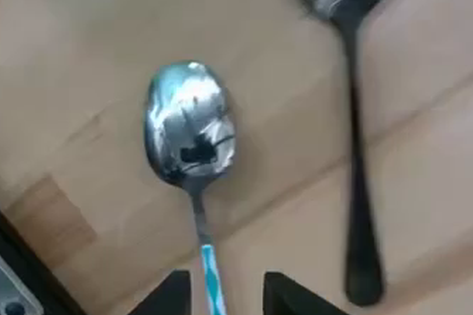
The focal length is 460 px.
If a gripper meant to grasp the rightmost of the blue-and-white striped handle seen at 212,291 or the dark spoon seen at 362,242 in the image slipped onto the other one, which did it end up grasping?
=> The blue-and-white striped handle
Reading the picture downward from its upper edge, which comes last, the blue-and-white striped handle seen at 212,291 or the dark spoon seen at 362,242?
=> The blue-and-white striped handle
Treated as a south-up map, would the blue-and-white striped handle seen at 212,291 lie to the south of the dark spoon seen at 362,242?
=> No
If someone looks at a mirrored copy of this photo, which side, left or right, should they search for the dark spoon seen at 362,242?
=> Left
